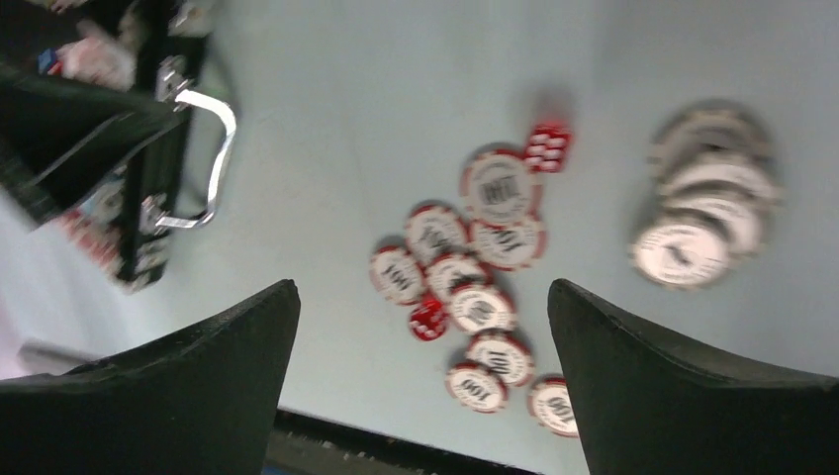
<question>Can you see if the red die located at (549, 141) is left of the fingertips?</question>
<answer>no</answer>
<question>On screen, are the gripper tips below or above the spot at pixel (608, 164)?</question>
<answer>below</answer>
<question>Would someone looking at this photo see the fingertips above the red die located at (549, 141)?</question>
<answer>no</answer>
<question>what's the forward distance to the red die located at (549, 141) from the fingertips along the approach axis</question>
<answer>~6.6 cm</answer>
